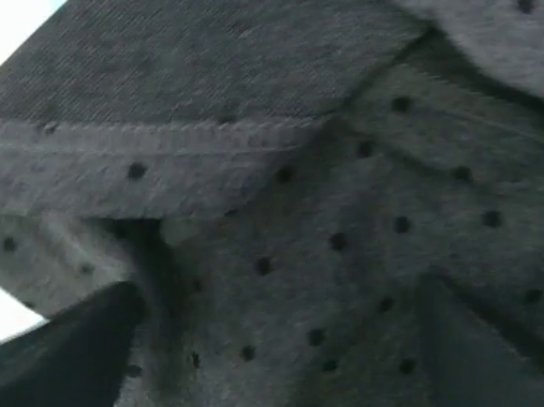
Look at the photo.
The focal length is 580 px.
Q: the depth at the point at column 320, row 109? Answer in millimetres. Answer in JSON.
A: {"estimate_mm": 120}
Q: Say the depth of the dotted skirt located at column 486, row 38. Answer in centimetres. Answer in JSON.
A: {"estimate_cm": 11}
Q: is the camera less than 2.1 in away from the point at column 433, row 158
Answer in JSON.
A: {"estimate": false}
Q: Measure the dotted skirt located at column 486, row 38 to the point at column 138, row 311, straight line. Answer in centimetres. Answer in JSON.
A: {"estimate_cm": 10}
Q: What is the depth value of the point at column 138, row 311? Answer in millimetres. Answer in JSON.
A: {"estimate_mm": 145}
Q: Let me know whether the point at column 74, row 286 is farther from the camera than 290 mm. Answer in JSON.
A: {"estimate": false}
